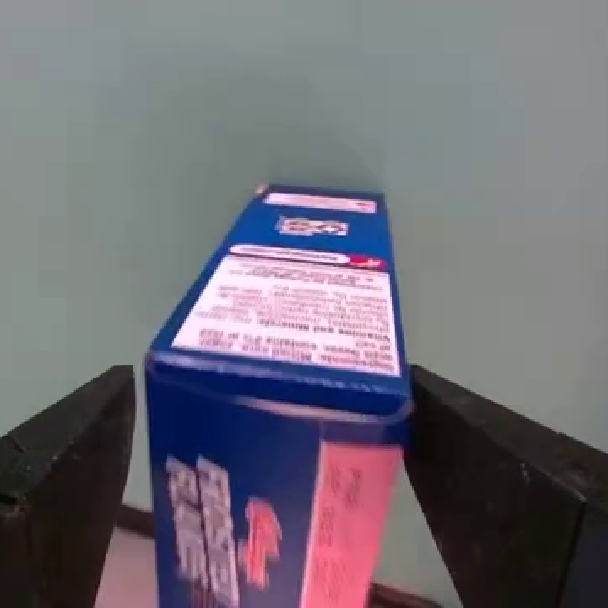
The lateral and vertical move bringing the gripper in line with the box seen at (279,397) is 3 millimeters to the left and 13 millimeters up.
